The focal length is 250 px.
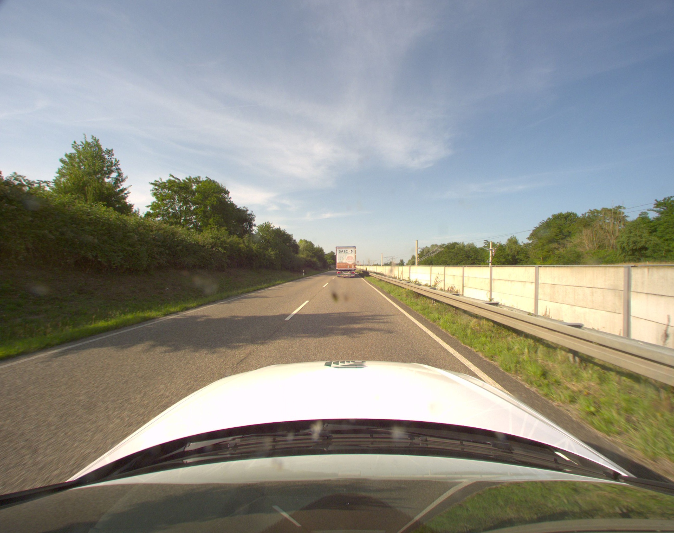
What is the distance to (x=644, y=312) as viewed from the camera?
385 inches

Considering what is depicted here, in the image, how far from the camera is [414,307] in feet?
28.8

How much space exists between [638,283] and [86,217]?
25.6 metres

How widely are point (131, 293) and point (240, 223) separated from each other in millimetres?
44086

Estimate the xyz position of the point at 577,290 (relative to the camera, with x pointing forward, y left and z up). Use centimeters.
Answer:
(1304, -1221, -130)

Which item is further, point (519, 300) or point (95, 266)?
point (519, 300)

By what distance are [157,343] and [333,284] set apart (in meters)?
17.2

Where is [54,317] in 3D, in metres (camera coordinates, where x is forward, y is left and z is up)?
(7.50, 8.53, -1.53)

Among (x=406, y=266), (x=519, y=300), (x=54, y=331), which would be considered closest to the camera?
(x=54, y=331)

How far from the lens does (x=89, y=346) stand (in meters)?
5.13

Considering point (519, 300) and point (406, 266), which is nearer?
point (519, 300)

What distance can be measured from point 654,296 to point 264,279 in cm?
2687

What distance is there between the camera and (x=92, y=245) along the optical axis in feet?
37.7

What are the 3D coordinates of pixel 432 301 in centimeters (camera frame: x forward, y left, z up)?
(969, -348, -138)

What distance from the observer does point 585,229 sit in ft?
208

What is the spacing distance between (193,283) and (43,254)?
657cm

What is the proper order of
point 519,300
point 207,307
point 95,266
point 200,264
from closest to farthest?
1. point 207,307
2. point 95,266
3. point 519,300
4. point 200,264

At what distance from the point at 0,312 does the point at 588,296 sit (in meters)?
22.1

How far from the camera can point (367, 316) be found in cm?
781

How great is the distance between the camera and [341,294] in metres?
13.8

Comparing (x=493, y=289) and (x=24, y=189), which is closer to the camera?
(x=24, y=189)

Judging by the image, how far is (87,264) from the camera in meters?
11.6

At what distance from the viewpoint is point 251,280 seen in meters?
24.0
